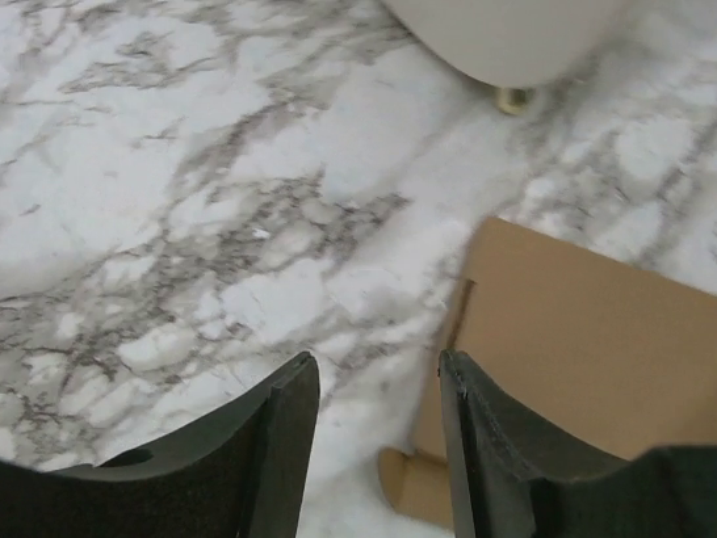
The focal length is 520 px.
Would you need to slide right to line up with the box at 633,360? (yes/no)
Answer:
yes
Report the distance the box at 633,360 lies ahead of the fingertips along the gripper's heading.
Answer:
~65 mm
